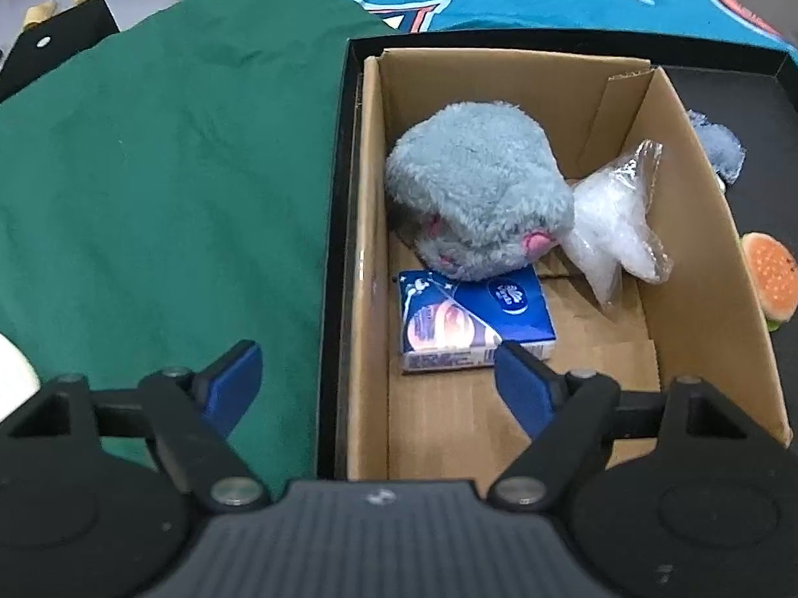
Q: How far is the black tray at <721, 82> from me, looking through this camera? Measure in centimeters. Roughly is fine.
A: about 33cm
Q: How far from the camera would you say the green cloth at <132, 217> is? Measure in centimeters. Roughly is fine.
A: about 31cm
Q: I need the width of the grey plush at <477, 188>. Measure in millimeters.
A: about 80mm
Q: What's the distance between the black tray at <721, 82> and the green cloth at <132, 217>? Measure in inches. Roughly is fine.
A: about 19in
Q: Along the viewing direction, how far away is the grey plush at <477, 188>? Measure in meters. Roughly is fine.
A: about 0.20m
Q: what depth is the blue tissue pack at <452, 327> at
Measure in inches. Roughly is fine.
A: about 8in
